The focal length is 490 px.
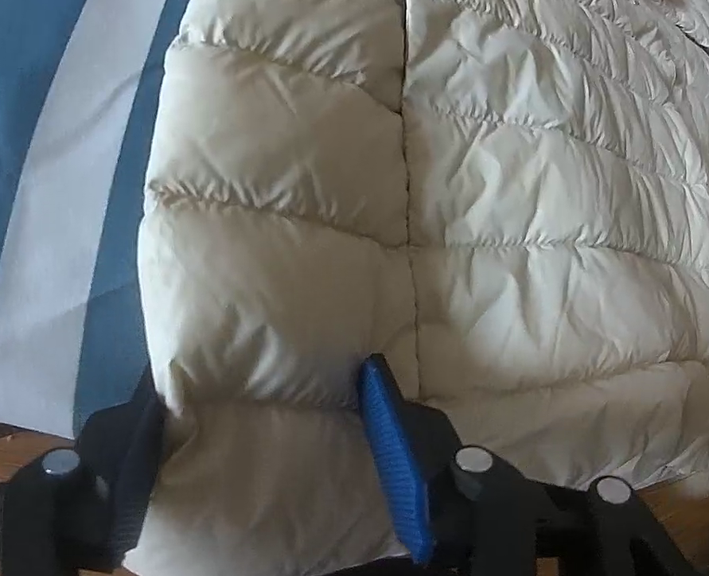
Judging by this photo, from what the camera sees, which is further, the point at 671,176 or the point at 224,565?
the point at 671,176

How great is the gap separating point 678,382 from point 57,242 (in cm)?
21.1

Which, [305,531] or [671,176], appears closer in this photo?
[305,531]

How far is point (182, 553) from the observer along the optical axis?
0.326 feet

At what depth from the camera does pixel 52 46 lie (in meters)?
0.123

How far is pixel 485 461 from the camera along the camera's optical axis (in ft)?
0.276

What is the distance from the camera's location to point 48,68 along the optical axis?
0.121 metres

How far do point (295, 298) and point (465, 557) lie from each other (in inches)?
2.77

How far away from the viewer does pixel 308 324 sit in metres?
0.117

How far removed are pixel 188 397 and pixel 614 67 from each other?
0.782 feet

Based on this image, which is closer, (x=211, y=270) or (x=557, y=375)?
(x=211, y=270)

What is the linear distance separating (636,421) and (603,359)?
0.026 metres

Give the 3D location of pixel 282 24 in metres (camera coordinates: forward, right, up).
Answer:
(0.129, -0.019, 0.078)

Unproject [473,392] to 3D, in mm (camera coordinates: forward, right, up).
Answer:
(141, 36, -31)

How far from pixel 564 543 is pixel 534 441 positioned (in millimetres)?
66

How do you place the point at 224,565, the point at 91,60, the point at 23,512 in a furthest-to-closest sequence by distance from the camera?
the point at 91,60 → the point at 224,565 → the point at 23,512

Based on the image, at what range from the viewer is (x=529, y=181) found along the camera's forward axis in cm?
16.0

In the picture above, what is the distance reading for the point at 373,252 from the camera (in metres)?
0.138

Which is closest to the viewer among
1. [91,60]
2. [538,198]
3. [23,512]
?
[23,512]

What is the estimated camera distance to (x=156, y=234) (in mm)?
106

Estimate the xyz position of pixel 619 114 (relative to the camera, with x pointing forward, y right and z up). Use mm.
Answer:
(193, 126, 76)

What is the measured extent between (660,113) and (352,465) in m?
0.237

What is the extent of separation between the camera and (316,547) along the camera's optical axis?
0.380 feet
